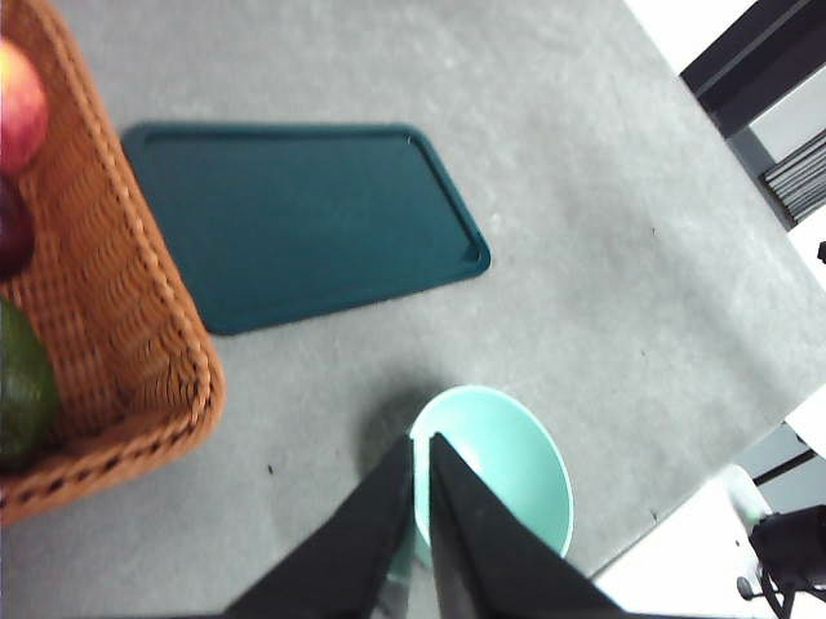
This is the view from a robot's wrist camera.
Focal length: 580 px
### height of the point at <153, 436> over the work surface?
It's 6 cm up.

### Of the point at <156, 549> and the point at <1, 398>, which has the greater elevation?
It's the point at <1, 398>.

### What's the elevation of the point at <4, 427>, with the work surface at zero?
It's 5 cm up.

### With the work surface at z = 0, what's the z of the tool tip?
The tips are 23 cm up.

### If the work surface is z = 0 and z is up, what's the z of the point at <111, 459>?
Its height is 6 cm.

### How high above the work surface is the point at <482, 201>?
It's 0 cm up.

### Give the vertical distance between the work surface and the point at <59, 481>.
Its height is 6 cm.

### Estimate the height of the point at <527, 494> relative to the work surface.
Its height is 3 cm.

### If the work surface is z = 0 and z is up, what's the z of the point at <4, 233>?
Its height is 5 cm.

